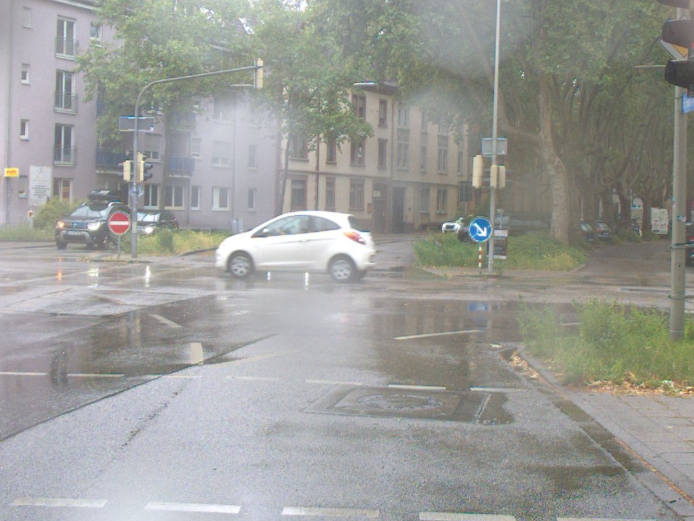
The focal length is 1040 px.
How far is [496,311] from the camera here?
27.6 meters

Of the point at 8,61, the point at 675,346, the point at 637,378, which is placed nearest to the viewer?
the point at 637,378

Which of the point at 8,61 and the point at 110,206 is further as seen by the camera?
the point at 8,61

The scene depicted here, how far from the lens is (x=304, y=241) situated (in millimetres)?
22818

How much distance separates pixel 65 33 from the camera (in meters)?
55.8

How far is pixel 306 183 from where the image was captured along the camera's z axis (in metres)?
75.9

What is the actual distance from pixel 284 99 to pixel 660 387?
187 ft

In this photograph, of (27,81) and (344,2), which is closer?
(344,2)

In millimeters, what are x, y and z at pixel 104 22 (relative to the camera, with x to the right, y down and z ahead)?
(-13578, -12736, 58086)

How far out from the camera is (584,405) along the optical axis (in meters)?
8.91

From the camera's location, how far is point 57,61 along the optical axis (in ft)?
181

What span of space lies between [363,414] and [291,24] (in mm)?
56571

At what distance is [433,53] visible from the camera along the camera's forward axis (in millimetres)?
44586

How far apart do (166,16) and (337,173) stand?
2922 centimetres

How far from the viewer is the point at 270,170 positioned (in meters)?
72.1

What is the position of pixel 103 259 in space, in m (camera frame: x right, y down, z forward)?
(-6.85, -0.02, 29.45)

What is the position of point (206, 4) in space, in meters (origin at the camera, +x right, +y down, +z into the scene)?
(-7.45, -12.94, 54.87)

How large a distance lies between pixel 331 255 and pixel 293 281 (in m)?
1.00

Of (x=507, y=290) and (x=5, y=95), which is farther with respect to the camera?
(x=5, y=95)

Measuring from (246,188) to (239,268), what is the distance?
154ft

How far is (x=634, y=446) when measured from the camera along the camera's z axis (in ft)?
23.0

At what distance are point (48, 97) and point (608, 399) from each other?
1981 inches

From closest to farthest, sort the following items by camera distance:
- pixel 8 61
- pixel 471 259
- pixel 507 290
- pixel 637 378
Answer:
pixel 637 378 < pixel 507 290 < pixel 471 259 < pixel 8 61
